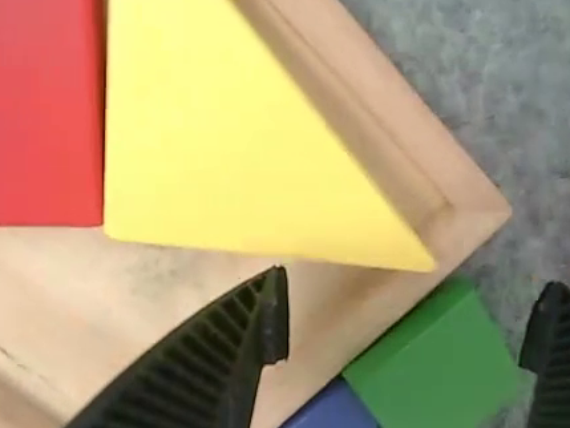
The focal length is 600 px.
Q: Find the true width of the green square at 439,374.
A) 23 millimetres B) 59 millimetres C) 14 millimetres D) 37 millimetres
A: D)
Q: distance from camera to the green square at 439,374?
A) 96 millimetres B) 147 millimetres
A: B)
